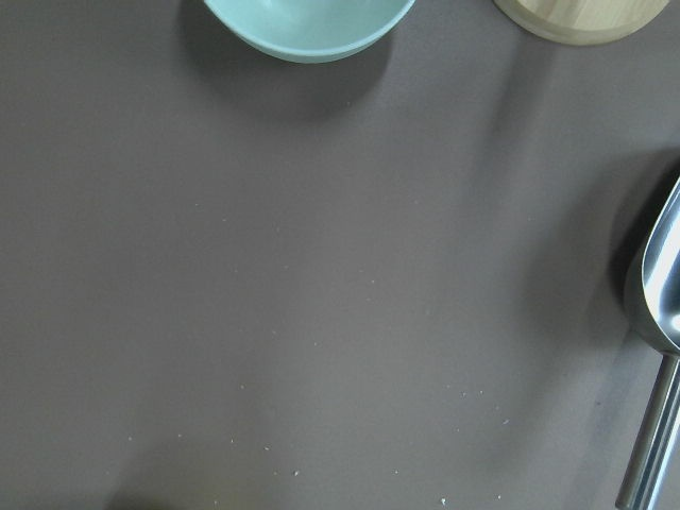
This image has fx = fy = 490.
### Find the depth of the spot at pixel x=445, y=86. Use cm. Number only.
32

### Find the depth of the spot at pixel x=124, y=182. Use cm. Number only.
31

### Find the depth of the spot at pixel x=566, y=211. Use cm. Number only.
32

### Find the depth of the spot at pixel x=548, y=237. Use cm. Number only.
32

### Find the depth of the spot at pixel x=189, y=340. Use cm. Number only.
31

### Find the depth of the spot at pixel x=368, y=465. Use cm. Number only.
32

